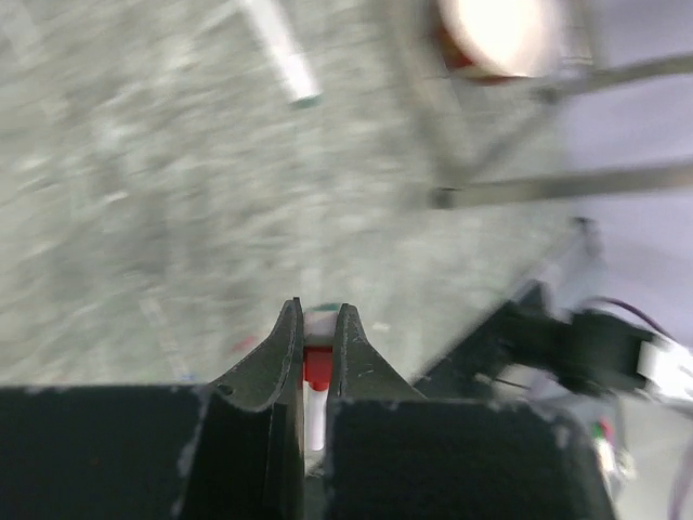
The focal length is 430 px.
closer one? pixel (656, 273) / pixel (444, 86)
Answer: pixel (444, 86)
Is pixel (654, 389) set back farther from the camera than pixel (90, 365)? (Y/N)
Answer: Y
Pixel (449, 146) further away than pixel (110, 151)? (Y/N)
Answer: Y
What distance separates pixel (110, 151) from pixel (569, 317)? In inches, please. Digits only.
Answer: 17.9
